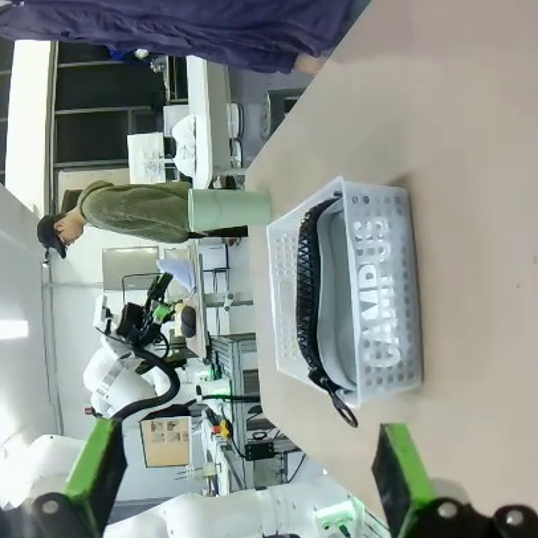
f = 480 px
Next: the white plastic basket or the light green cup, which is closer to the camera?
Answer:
the white plastic basket
